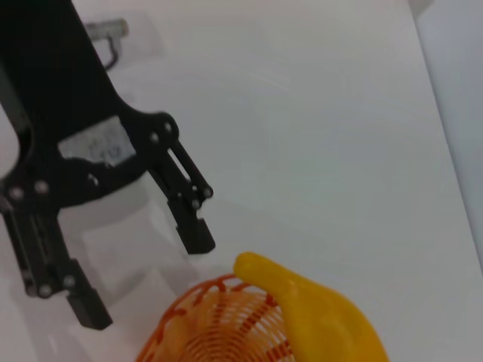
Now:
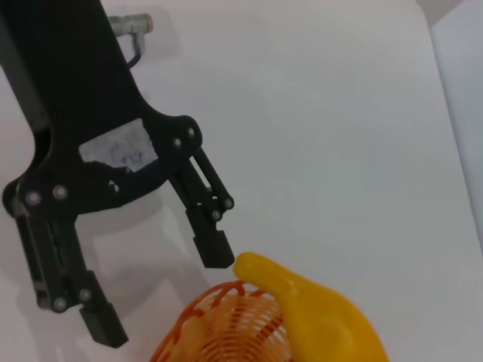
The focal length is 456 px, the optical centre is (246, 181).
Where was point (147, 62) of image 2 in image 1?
[129, 63]
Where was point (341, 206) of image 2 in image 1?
[326, 194]
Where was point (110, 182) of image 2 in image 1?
[89, 176]
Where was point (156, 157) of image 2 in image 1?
[134, 152]
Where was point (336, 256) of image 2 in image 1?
[322, 242]
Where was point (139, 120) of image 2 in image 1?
[116, 117]
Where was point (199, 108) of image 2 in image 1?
[183, 105]
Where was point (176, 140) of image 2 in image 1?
[153, 135]
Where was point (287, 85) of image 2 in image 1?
[270, 80]
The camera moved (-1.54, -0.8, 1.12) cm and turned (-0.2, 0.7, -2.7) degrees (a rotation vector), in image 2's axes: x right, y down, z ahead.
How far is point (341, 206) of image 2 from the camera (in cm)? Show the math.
Match in image 1: (326, 194)
Lens distortion: small
Corrected for the turn = (326, 194) rotated by (0.2, -0.7, 2.7) degrees = (320, 196)
Parallax in x = 320 - 341 = -21 px
Pixels from centre = 320 - 246 = 74 px
Depth = (focal length · move right - pixels from centre · move ahead) / parallax = (456 · (-1.54) - 74 · 1.12) / (-21) = (-702.24 - 82.88) / (-21) = -785.12 / (-21) = 37.4 cm
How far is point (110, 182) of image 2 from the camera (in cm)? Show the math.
Match in image 1: (89, 176)
Lens distortion: small
Corrected for the turn = (89, 176) rotated by (0.2, -0.7, 2.7) degrees = (83, 167)
Parallax in x = 83 - 110 = -27 px
Pixels from centre = 83 - 246 = -163 px
Depth = (focal length · move right - pixels from centre · move ahead) / parallax = (456 · (-1.54) - (-163) · 1.12) / (-27) = (-702.24 - (-182.56)) / (-27) = -519.68 / (-27) = 19.2 cm
